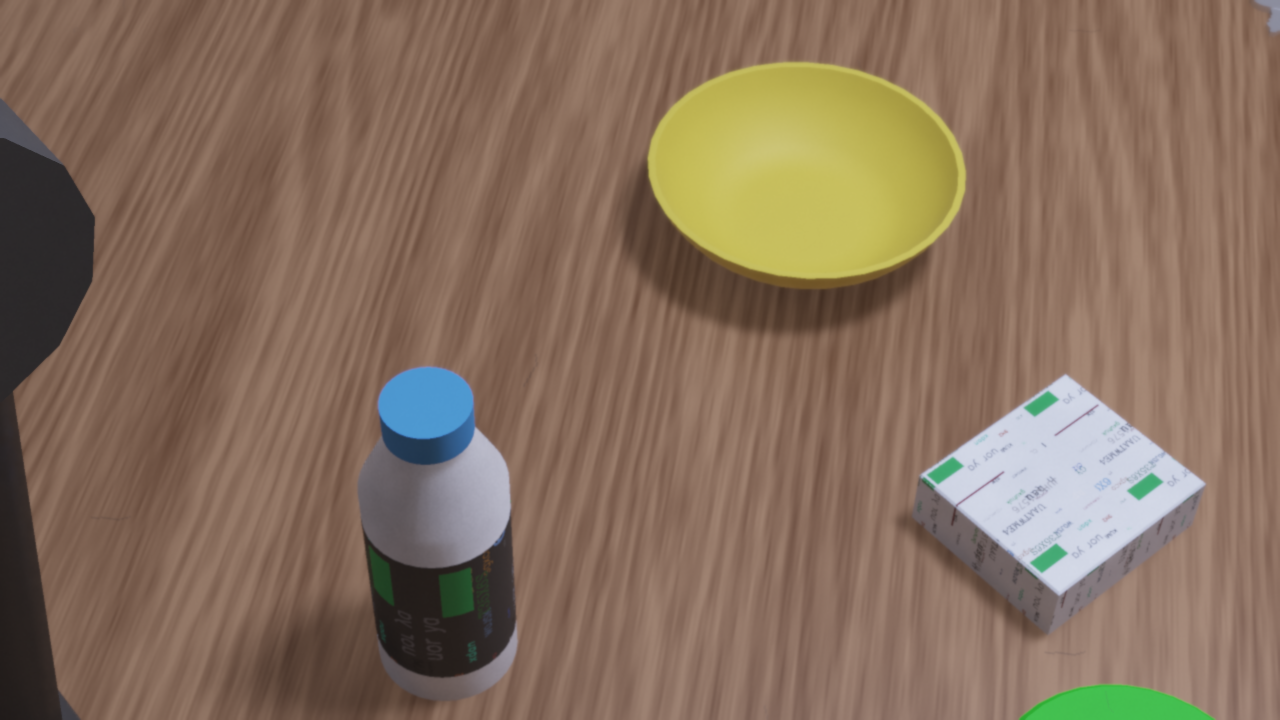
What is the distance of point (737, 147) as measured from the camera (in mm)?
929

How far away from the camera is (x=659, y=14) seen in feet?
3.30

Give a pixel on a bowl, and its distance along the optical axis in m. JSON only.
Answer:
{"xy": [806, 174], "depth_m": 0.927}

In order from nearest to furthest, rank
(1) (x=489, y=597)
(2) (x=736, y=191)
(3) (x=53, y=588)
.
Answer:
(1) (x=489, y=597)
(3) (x=53, y=588)
(2) (x=736, y=191)

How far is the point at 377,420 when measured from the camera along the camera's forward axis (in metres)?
0.83

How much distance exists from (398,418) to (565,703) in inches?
5.68

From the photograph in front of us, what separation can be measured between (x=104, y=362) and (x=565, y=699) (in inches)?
9.79

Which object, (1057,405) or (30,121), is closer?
(1057,405)

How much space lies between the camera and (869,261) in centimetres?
88.8

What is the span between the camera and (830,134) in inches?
36.76

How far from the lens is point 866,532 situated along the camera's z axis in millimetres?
799

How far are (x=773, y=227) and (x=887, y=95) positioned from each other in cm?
8.0

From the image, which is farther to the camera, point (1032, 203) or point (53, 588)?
point (1032, 203)

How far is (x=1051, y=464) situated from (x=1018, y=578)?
0.05m

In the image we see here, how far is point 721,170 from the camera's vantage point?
3.027ft

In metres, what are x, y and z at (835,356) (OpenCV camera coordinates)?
(0.080, -0.001, 0.860)

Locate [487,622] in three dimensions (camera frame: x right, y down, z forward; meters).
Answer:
(-0.052, 0.090, 0.721)

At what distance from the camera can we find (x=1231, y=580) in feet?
2.58
